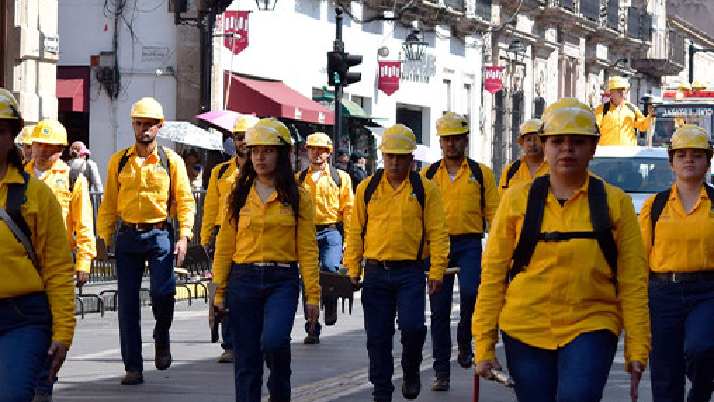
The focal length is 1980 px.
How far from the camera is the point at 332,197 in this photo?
18.4 metres

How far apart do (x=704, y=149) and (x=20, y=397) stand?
186 inches

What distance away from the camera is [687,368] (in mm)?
10914

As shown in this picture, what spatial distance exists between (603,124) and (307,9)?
13064mm

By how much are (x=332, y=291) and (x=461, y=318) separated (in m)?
3.02

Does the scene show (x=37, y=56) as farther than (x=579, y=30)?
No

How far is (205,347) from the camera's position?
16876mm

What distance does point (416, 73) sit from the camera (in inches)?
1732

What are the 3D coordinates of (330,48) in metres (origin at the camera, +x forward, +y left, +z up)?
(37.91, 0.50, 2.92)

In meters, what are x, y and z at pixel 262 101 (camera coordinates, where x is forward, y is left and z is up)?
(32.39, 1.55, 1.62)

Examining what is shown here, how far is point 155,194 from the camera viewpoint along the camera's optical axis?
13876 millimetres

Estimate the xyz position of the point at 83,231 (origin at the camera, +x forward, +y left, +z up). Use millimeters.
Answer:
(13204, 1826, -202)

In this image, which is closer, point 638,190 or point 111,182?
point 111,182

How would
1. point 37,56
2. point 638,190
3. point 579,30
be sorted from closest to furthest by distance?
point 638,190, point 37,56, point 579,30

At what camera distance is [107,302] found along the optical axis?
21653mm

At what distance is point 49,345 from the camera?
748 cm

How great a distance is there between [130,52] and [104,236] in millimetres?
17756

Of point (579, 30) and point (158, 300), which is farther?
point (579, 30)

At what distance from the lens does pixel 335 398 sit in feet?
42.9

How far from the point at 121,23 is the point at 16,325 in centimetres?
2452

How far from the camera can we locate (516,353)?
7586 millimetres

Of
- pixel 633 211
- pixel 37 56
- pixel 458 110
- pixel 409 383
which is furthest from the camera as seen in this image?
pixel 458 110

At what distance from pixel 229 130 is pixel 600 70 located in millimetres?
35959
